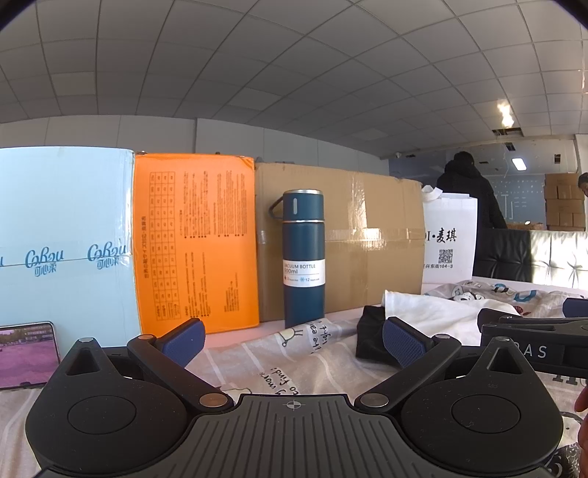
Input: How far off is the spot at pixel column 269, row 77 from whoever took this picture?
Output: 2717mm
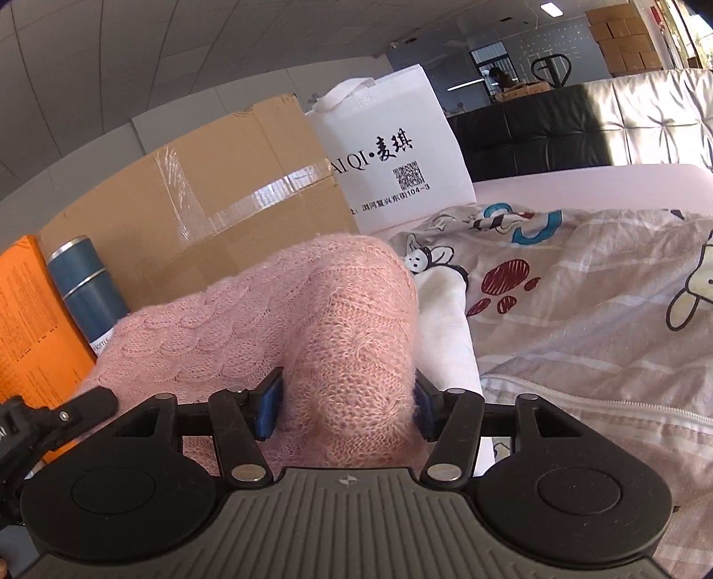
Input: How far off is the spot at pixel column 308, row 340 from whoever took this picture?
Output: 121mm
